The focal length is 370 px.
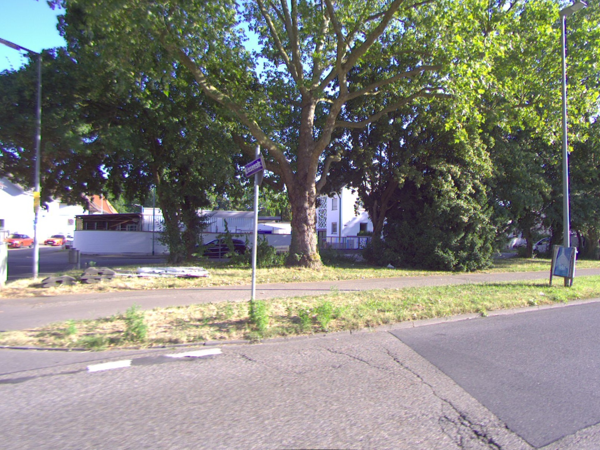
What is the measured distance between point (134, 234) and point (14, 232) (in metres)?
24.0

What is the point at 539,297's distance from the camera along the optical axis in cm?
887

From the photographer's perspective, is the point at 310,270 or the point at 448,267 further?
the point at 448,267

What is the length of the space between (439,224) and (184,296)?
13.2 metres

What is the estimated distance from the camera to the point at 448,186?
667 inches

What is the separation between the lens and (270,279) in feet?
40.9

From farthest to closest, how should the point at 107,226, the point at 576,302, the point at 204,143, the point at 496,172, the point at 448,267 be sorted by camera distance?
1. the point at 107,226
2. the point at 496,172
3. the point at 448,267
4. the point at 204,143
5. the point at 576,302

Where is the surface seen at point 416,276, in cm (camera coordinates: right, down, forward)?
(432, 185, 1347)

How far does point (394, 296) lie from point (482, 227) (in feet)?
36.9

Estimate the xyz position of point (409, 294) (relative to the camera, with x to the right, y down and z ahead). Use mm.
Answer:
(2458, 1501, 8125)

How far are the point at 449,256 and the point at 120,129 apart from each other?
13935 mm

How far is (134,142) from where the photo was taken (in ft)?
45.1

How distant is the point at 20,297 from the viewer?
8.90 meters

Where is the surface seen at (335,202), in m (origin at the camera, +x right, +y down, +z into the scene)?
(4.22, -2.56, 43.76)

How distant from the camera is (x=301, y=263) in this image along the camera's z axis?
1528cm

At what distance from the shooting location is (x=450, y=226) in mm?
18352

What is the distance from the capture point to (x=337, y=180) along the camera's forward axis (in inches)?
811

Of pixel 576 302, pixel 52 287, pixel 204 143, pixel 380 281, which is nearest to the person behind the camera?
pixel 576 302

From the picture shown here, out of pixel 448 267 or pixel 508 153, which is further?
pixel 508 153

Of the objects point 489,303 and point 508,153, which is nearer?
point 489,303

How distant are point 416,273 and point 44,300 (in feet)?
39.9

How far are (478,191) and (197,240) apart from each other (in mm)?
14399

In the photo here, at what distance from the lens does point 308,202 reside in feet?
51.0
